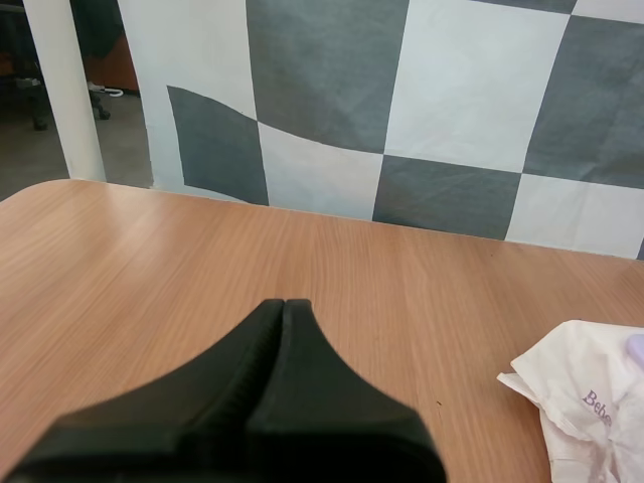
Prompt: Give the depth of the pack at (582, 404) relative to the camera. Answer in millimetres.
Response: approximately 231 millimetres

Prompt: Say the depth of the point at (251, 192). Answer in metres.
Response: approximately 0.484 metres

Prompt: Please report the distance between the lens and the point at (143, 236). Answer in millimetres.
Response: approximately 378 millimetres

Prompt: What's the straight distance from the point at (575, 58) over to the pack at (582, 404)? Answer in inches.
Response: approximately 13.1 inches

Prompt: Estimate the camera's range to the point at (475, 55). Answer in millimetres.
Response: approximately 389 millimetres

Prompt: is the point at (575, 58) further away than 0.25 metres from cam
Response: yes

